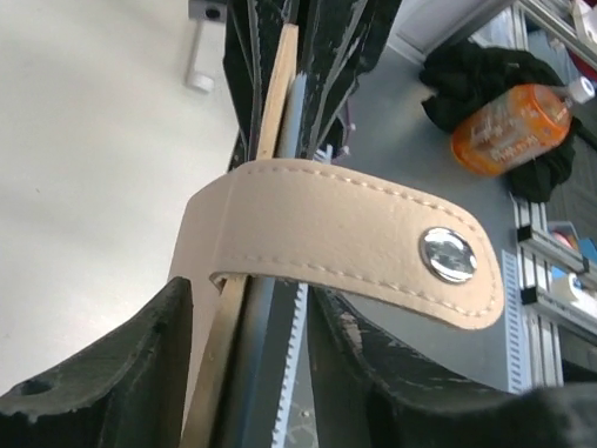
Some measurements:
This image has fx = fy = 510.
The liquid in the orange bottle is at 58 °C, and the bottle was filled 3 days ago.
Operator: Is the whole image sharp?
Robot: No, the strap is fairly clear but the background is soft and blurry.
Operator: Say the depth of the point located at (324, 221).
Robot: 102 millimeters.
Operator: Find the depth of the spot at pixel (54, 98).
Robot: 491 millimeters.
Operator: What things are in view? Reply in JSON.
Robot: ["beige strap with a metal snap", "long thin pieces", "black gripper fingers", "orange bottle with a white cap", "dark cloth", "metal rails"]
Operator: Is it the case that the spot at pixel (121, 389) is closer to the camera than the spot at pixel (121, 312)? Write 1 for yes and 0 for no.
Robot: 1
Operator: how far apart the point located at (324, 221) and the spot at pixel (75, 144)
Robot: 454 millimeters.
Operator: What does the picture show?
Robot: A robot gripper's view of a beige strap with a metal snap around long, thin pieces, above a grey surface with an orange bottle and dark cloth in the background.
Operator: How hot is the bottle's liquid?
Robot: The liquid in the bottle is at 58 °C.
